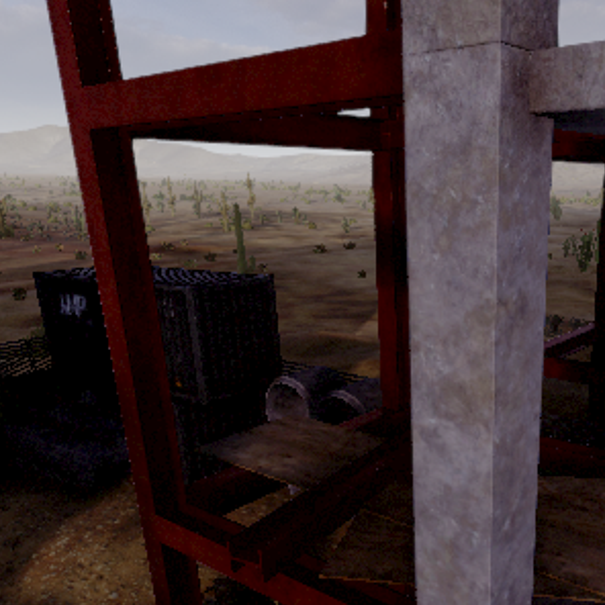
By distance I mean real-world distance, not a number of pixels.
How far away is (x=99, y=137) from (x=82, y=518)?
1053 centimetres

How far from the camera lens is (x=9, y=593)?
41.7 feet

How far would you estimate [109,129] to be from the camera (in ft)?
22.1

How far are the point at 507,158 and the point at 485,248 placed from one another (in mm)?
466

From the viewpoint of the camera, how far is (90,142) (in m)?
6.47

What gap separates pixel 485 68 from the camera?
133 inches

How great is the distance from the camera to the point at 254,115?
5.41m

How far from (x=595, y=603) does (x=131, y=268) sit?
5.29 meters

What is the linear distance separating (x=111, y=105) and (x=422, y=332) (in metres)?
3.54

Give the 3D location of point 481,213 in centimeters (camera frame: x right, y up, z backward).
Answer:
(97, 46, -350)

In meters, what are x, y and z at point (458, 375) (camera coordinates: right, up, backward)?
(0.93, -0.43, -3.74)

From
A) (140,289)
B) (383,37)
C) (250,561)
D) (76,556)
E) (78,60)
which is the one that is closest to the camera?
(383,37)

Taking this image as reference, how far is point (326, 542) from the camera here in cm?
1300

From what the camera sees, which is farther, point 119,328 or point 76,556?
point 76,556

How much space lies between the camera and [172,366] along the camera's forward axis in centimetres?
1599

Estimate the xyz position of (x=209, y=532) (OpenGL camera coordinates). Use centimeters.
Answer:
(-93, -240, -679)

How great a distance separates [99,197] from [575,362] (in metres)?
8.98

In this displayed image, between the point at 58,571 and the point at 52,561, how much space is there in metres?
0.36

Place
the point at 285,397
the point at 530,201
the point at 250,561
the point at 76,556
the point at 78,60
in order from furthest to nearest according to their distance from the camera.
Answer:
the point at 285,397
the point at 76,556
the point at 78,60
the point at 250,561
the point at 530,201

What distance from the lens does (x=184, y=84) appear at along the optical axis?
17.6 ft

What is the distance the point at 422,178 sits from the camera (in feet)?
12.3

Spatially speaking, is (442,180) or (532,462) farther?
(532,462)

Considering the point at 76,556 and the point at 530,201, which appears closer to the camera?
the point at 530,201
